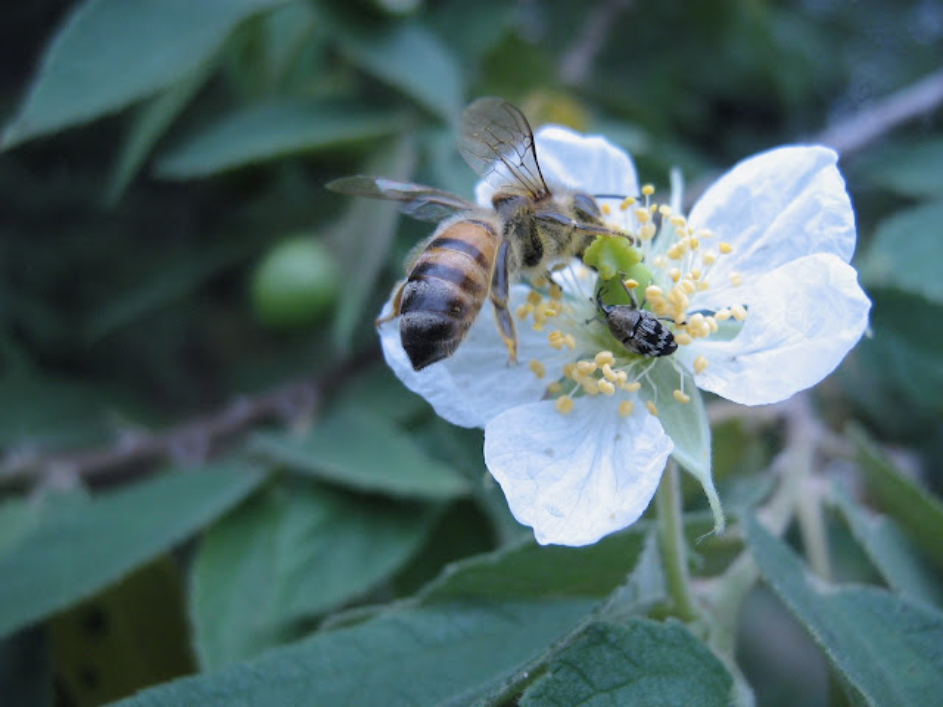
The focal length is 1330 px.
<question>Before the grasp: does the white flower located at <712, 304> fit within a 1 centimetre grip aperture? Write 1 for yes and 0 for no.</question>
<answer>0</answer>
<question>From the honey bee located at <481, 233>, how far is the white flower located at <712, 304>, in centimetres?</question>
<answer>approximately 1.3 centimetres</answer>
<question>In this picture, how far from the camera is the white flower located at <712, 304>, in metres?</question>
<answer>approximately 0.068 metres</answer>
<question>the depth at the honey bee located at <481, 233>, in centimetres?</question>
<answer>approximately 6.5 centimetres</answer>
